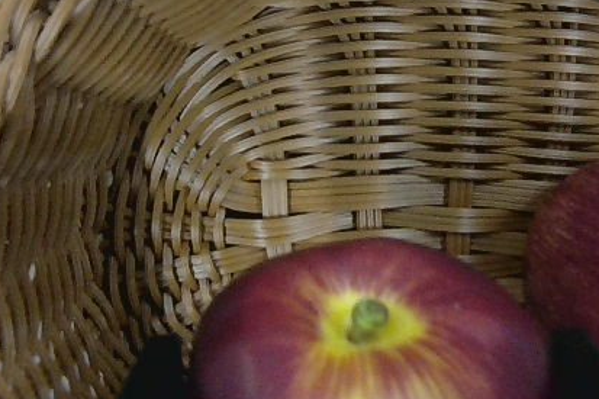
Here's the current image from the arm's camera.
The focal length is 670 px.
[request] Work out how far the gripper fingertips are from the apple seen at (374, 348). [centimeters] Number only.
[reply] 3.6
